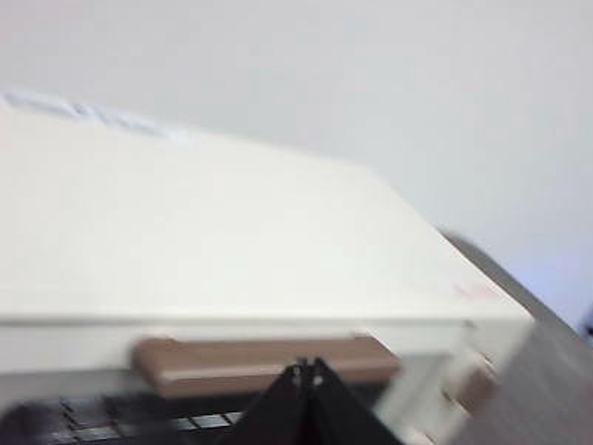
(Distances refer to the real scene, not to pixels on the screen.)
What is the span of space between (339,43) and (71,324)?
2.166ft

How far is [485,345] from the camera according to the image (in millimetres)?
416

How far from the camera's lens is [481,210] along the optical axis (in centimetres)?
118.2

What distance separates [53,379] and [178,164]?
175 mm

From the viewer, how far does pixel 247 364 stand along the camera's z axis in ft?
0.904

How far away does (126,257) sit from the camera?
287mm

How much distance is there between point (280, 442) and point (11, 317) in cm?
16.7

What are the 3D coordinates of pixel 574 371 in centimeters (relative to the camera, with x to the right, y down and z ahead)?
(37.8, 20.4, 90.5)

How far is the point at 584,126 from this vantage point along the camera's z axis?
116.9 centimetres

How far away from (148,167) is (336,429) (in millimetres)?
302

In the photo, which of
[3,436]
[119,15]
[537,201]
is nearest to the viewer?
[3,436]

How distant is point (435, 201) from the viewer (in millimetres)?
1110

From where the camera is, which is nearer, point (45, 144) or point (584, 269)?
point (45, 144)

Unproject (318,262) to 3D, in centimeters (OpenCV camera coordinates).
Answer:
(1.2, 2.2, 36.3)

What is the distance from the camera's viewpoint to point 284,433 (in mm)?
97

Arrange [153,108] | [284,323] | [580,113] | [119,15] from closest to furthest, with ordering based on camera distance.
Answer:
[284,323]
[119,15]
[153,108]
[580,113]

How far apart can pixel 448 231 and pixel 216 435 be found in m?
0.847

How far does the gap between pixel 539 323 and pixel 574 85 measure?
1.299ft

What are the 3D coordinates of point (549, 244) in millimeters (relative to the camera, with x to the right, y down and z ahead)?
(511, 45, 1350)

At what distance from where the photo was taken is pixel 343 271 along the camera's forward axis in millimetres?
367

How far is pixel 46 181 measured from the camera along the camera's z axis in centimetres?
31.6

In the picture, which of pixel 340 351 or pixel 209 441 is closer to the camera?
pixel 340 351

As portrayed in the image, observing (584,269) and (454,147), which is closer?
(454,147)
